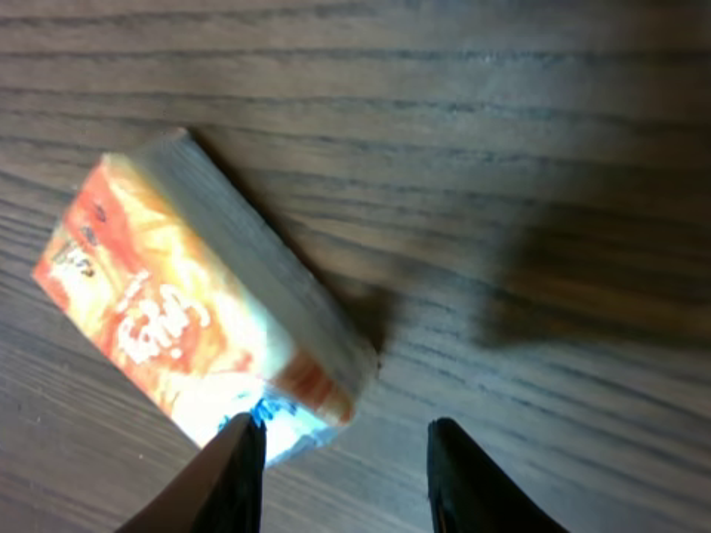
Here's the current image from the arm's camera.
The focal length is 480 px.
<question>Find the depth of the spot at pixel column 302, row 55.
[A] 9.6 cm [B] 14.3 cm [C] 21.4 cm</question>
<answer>A</answer>
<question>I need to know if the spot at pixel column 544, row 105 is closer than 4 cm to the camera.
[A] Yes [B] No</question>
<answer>B</answer>
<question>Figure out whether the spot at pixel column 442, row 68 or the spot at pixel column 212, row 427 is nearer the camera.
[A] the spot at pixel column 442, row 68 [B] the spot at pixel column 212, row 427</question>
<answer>A</answer>
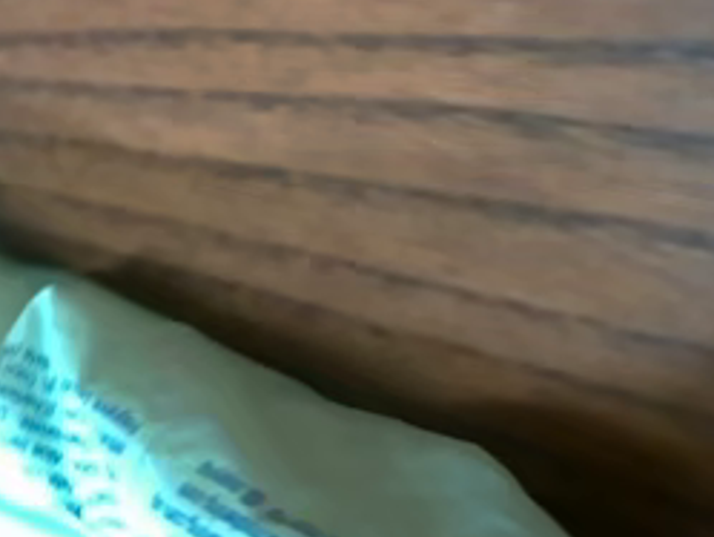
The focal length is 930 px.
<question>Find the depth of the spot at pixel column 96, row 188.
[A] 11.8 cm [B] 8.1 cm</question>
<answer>A</answer>
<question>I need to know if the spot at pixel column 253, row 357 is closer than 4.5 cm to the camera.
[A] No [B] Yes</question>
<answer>A</answer>
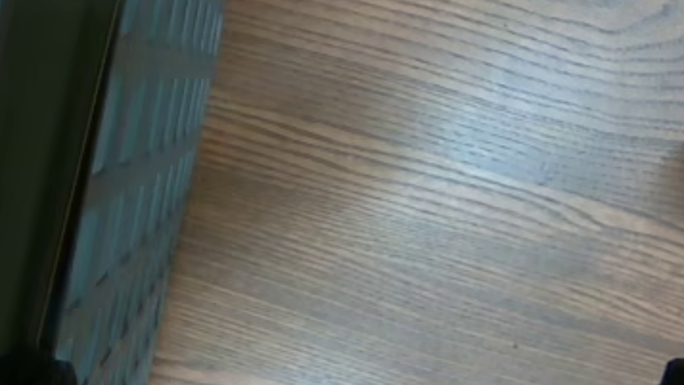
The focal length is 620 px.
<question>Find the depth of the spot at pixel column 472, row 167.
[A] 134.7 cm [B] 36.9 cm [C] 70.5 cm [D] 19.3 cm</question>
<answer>B</answer>
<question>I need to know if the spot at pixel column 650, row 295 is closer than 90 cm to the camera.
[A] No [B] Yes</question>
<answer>B</answer>
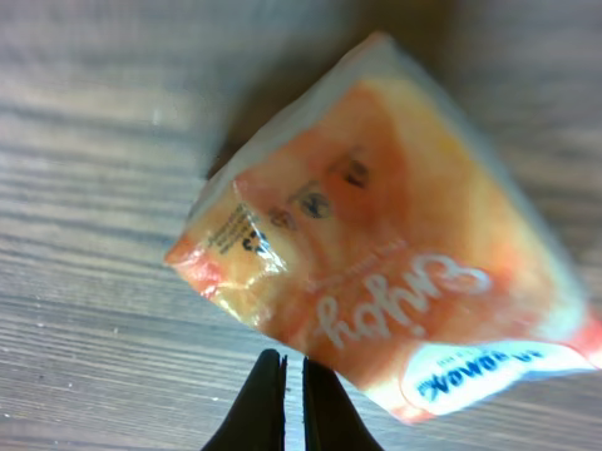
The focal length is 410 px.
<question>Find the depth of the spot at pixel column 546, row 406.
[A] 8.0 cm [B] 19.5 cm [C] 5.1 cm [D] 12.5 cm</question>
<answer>D</answer>
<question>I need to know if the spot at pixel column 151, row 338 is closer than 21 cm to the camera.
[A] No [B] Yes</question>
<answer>B</answer>
